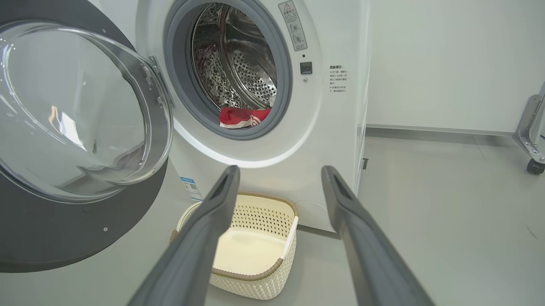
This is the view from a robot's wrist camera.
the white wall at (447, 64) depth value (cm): 69.9
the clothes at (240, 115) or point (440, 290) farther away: clothes at (240, 115)
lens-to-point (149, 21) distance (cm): 42.6
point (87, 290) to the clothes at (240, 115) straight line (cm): 62.2
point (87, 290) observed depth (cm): 53.2
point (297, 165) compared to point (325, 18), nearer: point (325, 18)
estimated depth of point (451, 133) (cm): 92.4
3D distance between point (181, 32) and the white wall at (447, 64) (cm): 84.7
